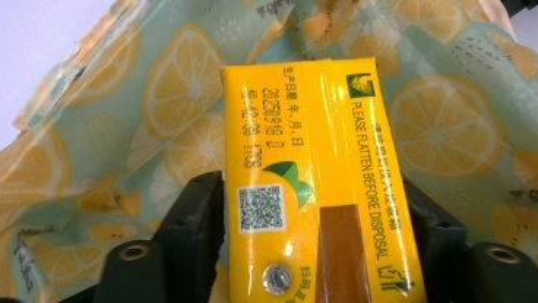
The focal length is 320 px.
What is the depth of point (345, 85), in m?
0.077
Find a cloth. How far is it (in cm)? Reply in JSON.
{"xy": [73, 193], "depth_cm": 10.7}
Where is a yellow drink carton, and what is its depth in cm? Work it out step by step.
Position in the image: (326, 274)
Endpoints: (226, 206), (404, 193)
Apparent size = sqrt((404 - 226)^2 + (206 - 193)^2) = 178 px
Physical size: about 3.7 cm
Distance = focal length * physical size / apparent size = 320 * 3.7 / 178 = 6.7 cm
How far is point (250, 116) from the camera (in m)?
0.074
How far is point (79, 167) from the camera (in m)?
0.103
